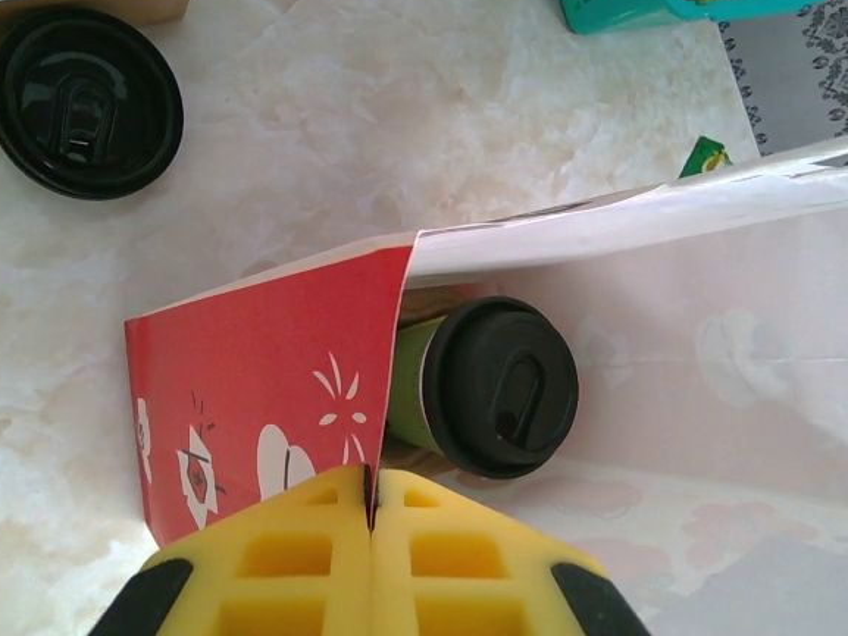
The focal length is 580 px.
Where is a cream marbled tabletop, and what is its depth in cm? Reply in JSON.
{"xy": [393, 94], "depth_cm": 41.0}
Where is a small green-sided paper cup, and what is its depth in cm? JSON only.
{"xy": [410, 388], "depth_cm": 27.2}
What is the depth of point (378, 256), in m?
0.10
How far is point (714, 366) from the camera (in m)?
0.24
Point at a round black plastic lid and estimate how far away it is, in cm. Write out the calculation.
Position in the image: (503, 388)
Endpoints: (501, 297), (501, 476)
Size in pixels = 476 − 297 = 179 px
Real size ≈ 8.3 cm
Distance = focal length × real size ÷ size in pixels = 580 × 8.3 ÷ 179 = 26.9 cm
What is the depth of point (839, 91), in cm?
62.0
